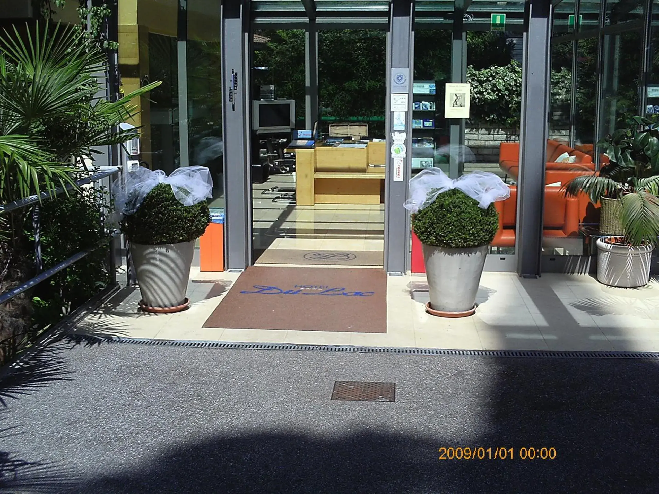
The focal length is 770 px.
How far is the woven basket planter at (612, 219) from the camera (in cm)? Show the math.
Edge pixels: (610, 198), (610, 235)
Actual span ≈ 37.8 cm
Apparent span = 235 − 198 = 37 px
Depth = focal length × actual span ÷ apparent span = 770 × 37.8 ÷ 37 = 786.6 cm
